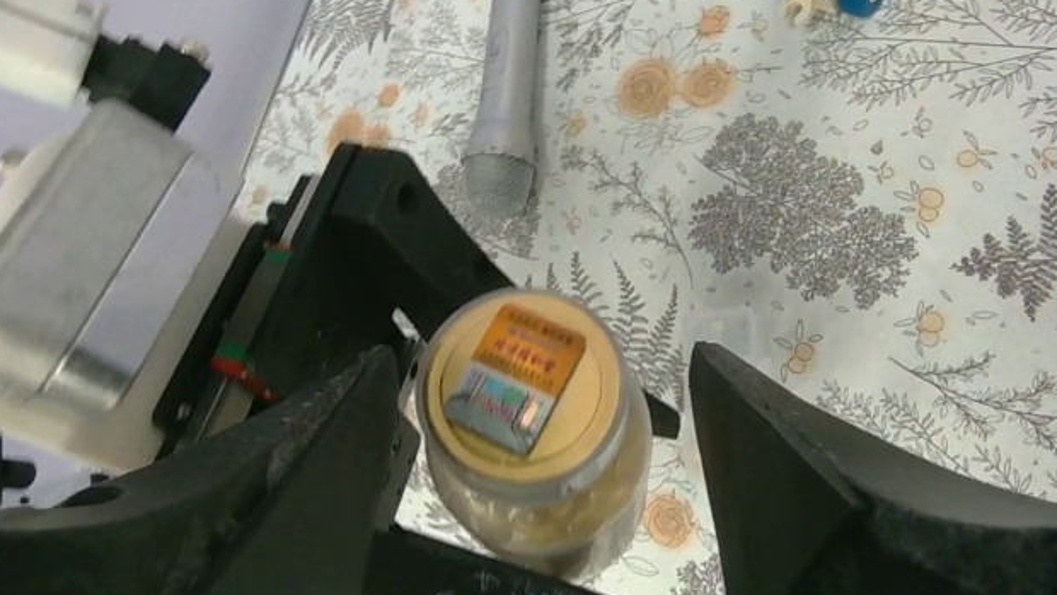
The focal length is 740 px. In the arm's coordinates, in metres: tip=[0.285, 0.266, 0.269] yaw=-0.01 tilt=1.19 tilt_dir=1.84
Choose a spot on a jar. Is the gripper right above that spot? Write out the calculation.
Jar: pixel (546, 502)
Spot straight below the gripper: (541, 361)
Error right in the image ≈ 0.004 m
Error up in the image ≈ -0.027 m
Image right, in the arm's axes = (cos(yaw), sin(yaw)) = (cos(-0.01), sin(-0.01)) = (1.000, -0.010)
Image up, in the arm's axes = (-sin(yaw), cos(yaw)) = (0.010, 1.000)
Move = error right * image right + error up * image up = 0.004 * (1.000, -0.010) + (-0.027) * (0.010, 1.000) = (0.004, -0.027) m
Target = tip + move = (0.285, 0.266) + (0.004, -0.027) = (0.289, 0.239) m
Distance to move = sqrt(0.004^2 + (-0.027)^2) = 0.027 m
Lined up (within 0.02 m)? 0.027 >= 0.02, so no
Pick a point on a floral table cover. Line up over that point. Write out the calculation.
Floral table cover: pixel (923, 198)
Spot straight below the gripper: (541, 361)
Error right in the image ≈ 0.041 m
Error up in the image ≈ 0.098 m
Image right, in the arm's axes = (cos(yaw), sin(yaw)) = (cos(-0.01), sin(-0.01)) = (1.000, -0.010)
Image up, in the arm's axes = (-sin(yaw), cos(yaw)) = (0.010, 1.000)
Move = error right * image right + error up * image up = 0.041 * (1.000, -0.010) + 0.098 * (0.010, 1.000) = (0.042, 0.098) m
Target = tip + move = (0.285, 0.266) + (0.042, 0.098) = (0.327, 0.364) m
Distance to move = sqrt(0.042^2 + 0.098^2) = 0.107 m
Lined up before the move (within 0.02 m)? 0.107 >= 0.02, so no
